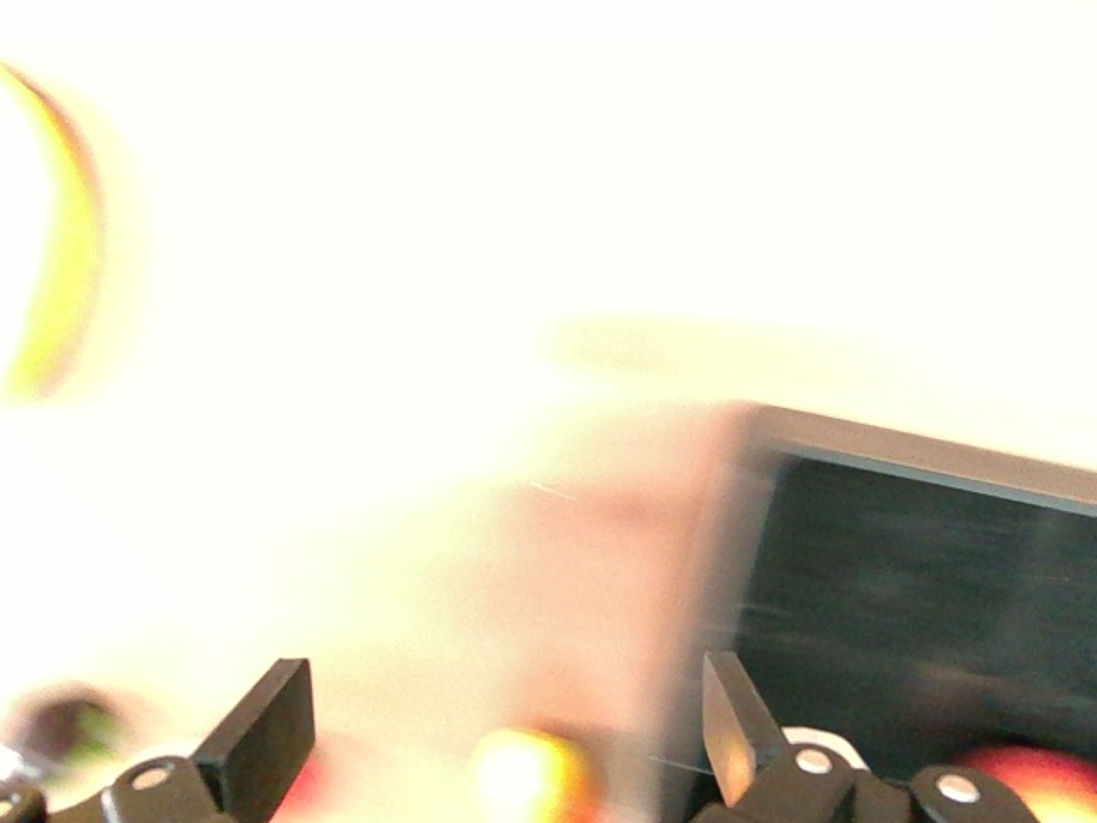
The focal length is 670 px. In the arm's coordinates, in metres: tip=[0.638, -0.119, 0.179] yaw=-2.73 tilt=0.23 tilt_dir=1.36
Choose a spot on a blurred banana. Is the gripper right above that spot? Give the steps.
Blurred banana: pixel (52, 258)
Spot straight below the gripper: (583, 441)
Offset right in the image ≈ -0.283 m
Offset up in the image ≈ 0.096 m
Image right, in the arm's axes = (cos(yaw), sin(yaw)) = (cos(-2.73), sin(-2.73)) = (-0.916, -0.400)
Image up, in the arm's axes = (-sin(yaw), cos(yaw)) = (0.400, -0.916)
Move = offset right * image right + offset up * image up = -0.283 * (-0.916, -0.400) + 0.096 * (0.400, -0.916) = (0.298, 0.025) m
Goal = tip + move = (0.638, -0.119) + (0.298, 0.025) = (0.936, -0.094) m
Length of the move = sqrt(0.298^2 + 0.025^2) = 0.299 m
Lined up (within 0.02 m)? 0.299 >= 0.02, so no
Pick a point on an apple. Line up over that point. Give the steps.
Apple: pixel (1037, 780)
Spot straight below the gripper: (583, 441)
Offset right in the image ≈ 0.226 m
Offset up in the image ≈ -0.158 m
Image right, in the arm's axes = (cos(yaw), sin(yaw)) = (cos(-2.73), sin(-2.73)) = (-0.916, -0.400)
Image up, in the arm's axes = (-sin(yaw), cos(yaw)) = (0.400, -0.916)
Move = offset right * image right + offset up * image up = 0.226 * (-0.916, -0.400) + (-0.158) * (0.400, -0.916) = (-0.270, 0.054) m
Goal = tip + move = (0.638, -0.119) + (-0.270, 0.054) = (0.368, -0.065) m
Length of the move = sqrt((-0.270)^2 + 0.054^2) = 0.275 m
Lined up before the move (within 0.02 m)? 0.275 >= 0.02, so no
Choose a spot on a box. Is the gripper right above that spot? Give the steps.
Box: pixel (926, 585)
Spot straight below the gripper: (583, 441)
Offset right in the image ≈ 0.176 m
Offset up in the image ≈ -0.071 m
Image right, in the arm's axes = (cos(yaw), sin(yaw)) = (cos(-2.73), sin(-2.73)) = (-0.916, -0.400)
Image up, in the arm's axes = (-sin(yaw), cos(yaw)) = (0.400, -0.916)
Move = offset right * image right + offset up * image up = 0.176 * (-0.916, -0.400) + (-0.071) * (0.400, -0.916) = (-0.190, -0.005) m
Goal = tip + move = (0.638, -0.119) + (-0.190, -0.005) = (0.448, -0.124) m
Length of the move = sqrt((-0.190)^2 + (-0.005)^2) = 0.190 m
Lined up (within 0.02 m)? 0.190 >= 0.02, so no
